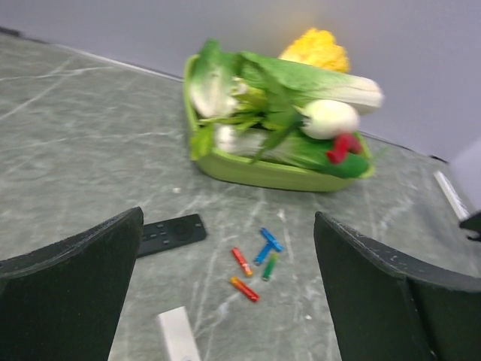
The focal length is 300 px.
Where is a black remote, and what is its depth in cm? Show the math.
Position in the image: (169, 232)
Edge pixels: (165, 220), (172, 248)
Size in pixels = √((172 − 165)² + (248 − 220)²) = 29 px
Real size ≈ 3.9 cm
Depth = focal length × real size ÷ size in pixels = 300 × 3.9 ÷ 29 = 40.3 cm
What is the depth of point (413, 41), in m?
0.60
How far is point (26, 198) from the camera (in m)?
0.35
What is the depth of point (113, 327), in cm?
11.7
